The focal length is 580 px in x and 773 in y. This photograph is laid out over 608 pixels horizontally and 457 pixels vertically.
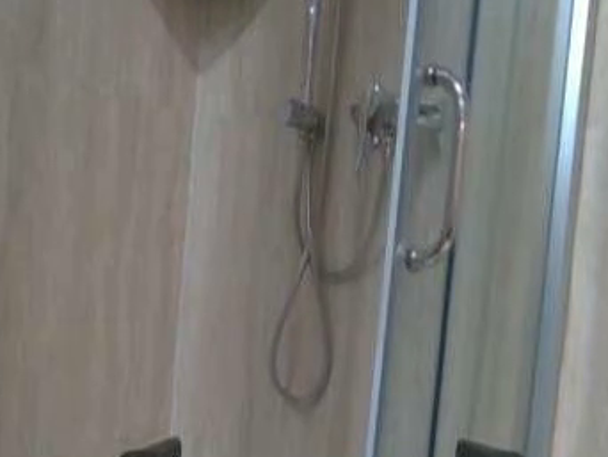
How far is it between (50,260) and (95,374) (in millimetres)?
224

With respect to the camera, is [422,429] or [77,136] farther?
[77,136]

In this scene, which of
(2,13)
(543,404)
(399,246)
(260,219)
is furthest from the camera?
(260,219)

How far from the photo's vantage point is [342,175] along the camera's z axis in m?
1.184

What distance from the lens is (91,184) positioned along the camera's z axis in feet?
4.049

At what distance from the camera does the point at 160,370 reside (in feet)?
4.637

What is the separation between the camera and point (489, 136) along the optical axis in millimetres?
996

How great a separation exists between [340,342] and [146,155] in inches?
22.33

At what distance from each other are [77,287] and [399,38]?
770mm

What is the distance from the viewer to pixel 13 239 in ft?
3.614

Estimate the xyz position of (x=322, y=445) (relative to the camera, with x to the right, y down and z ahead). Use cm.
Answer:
(3.4, 33.2, 115.7)

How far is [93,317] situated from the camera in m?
1.255

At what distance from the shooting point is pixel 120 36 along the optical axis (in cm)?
126.8

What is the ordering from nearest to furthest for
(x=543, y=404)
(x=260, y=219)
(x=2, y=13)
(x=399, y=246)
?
(x=399, y=246)
(x=543, y=404)
(x=2, y=13)
(x=260, y=219)

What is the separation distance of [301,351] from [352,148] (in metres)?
0.334

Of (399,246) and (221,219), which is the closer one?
(399,246)

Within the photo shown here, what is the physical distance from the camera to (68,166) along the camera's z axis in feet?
3.894

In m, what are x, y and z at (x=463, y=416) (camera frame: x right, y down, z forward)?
(0.273, 0.246, 0.992)

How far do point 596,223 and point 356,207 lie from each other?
1.427ft

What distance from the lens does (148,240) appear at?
1.363 metres

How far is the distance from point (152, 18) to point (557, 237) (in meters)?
0.938

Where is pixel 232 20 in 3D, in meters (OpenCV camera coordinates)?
(-0.178, -0.374, 1.404)
